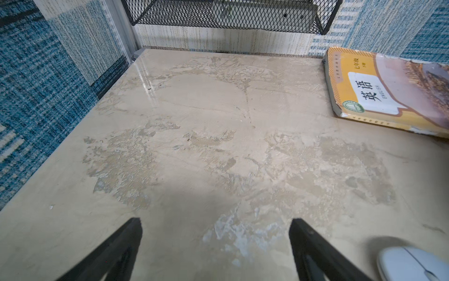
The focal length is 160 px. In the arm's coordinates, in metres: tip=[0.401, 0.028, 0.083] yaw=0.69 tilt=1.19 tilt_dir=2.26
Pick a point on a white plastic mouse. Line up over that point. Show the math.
White plastic mouse: at (398, 258)
Spot straight below the gripper: (217, 245)
Offset right in the picture ≈ 0.142 m
Offset up in the picture ≈ -0.011 m
Picture right, in the arm's axes = (cos(yaw), sin(yaw)) = (cos(0.69), sin(0.69)) = (0.771, 0.637)
Picture up, in the arm's axes = (-sin(yaw), cos(yaw)) = (-0.637, 0.771)
Move = offset right × picture right + offset up × picture up = 0.142 × (0.771, 0.637) + (-0.011) × (-0.637, 0.771) = (0.116, 0.082) m
New position = tip + move = (0.401, 0.028) + (0.116, 0.082) = (0.517, 0.110) m
Distance to move = √(0.116² + 0.082²) = 0.142 m
Lined up before moving (within 0.02 m)? 0.142 ≥ 0.02, so no
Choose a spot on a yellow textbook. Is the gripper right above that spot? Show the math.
Yellow textbook: at (385, 91)
Spot straight below the gripper: (217, 245)
Offset right in the picture ≈ 0.272 m
Offset up in the picture ≈ 0.190 m
Picture right, in the arm's axes = (cos(yaw), sin(yaw)) = (cos(0.69), sin(0.69)) = (0.771, 0.637)
Picture up, in the arm's axes = (-sin(yaw), cos(yaw)) = (-0.637, 0.771)
Move = offset right × picture right + offset up × picture up = 0.272 × (0.771, 0.637) + 0.190 × (-0.637, 0.771) = (0.089, 0.320) m
New position = tip + move = (0.401, 0.028) + (0.089, 0.320) = (0.490, 0.348) m
Distance to move = √(0.089² + 0.320²) = 0.332 m
Lined up (within 0.02 m)? 0.332 ≥ 0.02, so no
